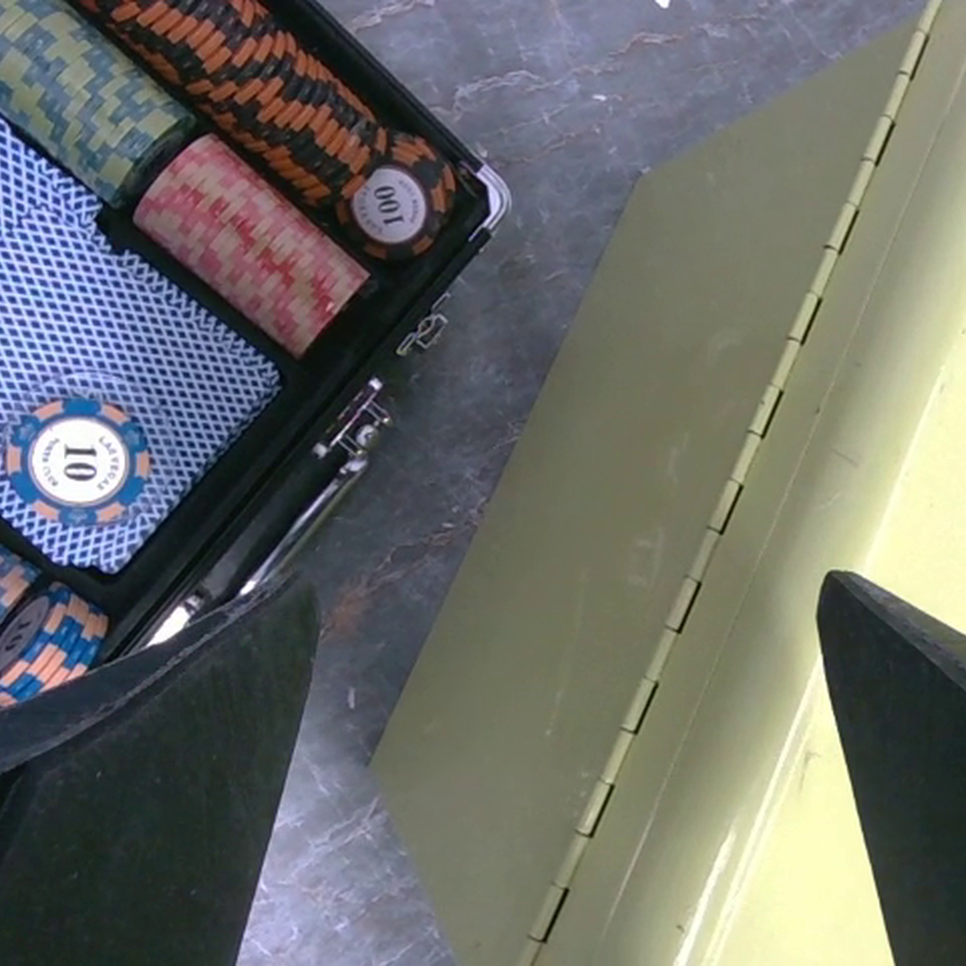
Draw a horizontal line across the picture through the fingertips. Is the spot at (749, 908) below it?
yes

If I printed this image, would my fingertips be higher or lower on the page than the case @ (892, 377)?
lower

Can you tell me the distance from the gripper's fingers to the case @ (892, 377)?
9.5 centimetres

